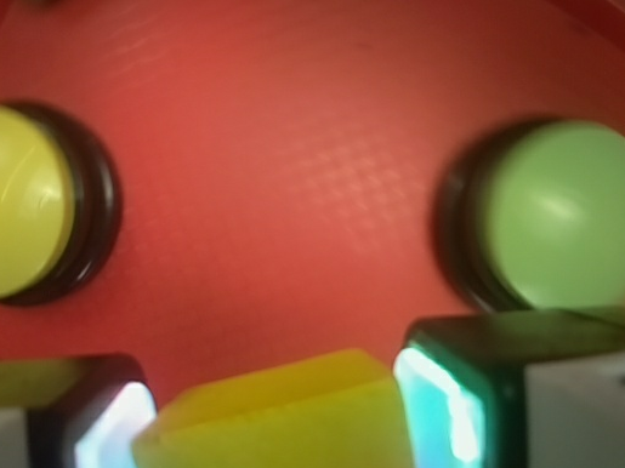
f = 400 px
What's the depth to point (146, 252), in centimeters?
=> 17
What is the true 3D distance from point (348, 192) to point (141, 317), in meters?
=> 0.11
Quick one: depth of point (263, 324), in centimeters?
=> 18
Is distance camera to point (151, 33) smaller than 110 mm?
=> no
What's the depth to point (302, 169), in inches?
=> 7
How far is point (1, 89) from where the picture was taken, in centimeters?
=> 16
